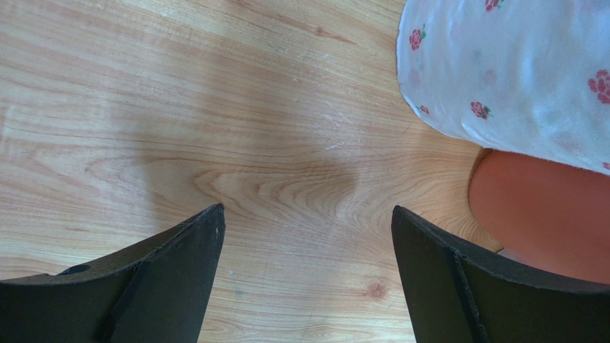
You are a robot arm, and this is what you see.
What's the z-distance of point 51,181 from the camera in cm? -> 13.0 cm.
Quick one: depth of point 151,152 in cm? -> 13.9 cm.
Tell me if point 83,268 is beyond 15 cm from the camera. -> No.
what is distance of point 227,131 to the camera
Give it in cm. -> 14.6 cm.
Which one is more in the foreground, point 289,179 or point 482,270? -> Point 482,270.
How much distance separates the camera from point 12,152 in cm? -> 12.4 cm.
